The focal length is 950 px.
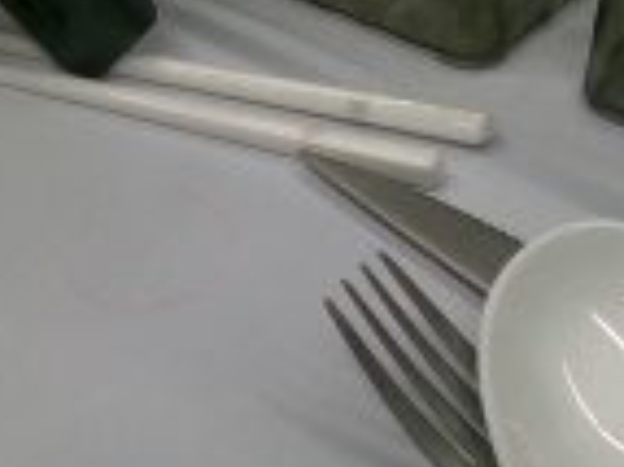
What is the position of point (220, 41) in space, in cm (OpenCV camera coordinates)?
(-2.7, -5.5, 27.6)

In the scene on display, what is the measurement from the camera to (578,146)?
9.15 inches

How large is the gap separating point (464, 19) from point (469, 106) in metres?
0.023

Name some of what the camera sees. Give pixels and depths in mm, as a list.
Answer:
- fork (408, 364): 189 mm
- knife (408, 224): 216 mm

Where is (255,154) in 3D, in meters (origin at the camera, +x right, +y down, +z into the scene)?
(-0.015, -0.019, 0.239)

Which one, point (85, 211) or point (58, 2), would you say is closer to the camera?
point (85, 211)

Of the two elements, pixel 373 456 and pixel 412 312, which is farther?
pixel 412 312

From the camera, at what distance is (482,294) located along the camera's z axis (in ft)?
0.661

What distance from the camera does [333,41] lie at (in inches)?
10.68

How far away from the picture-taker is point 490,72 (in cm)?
25.7

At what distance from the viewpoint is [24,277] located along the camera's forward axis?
0.214 m

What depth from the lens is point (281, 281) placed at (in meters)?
0.208

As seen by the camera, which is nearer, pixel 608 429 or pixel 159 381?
pixel 608 429

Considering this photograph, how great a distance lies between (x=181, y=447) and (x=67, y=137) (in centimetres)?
10.5

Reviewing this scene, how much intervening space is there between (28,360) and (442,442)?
3.44 inches

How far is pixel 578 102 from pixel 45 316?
0.139 m

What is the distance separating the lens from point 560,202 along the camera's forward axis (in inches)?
8.63

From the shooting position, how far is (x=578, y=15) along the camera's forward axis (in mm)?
272
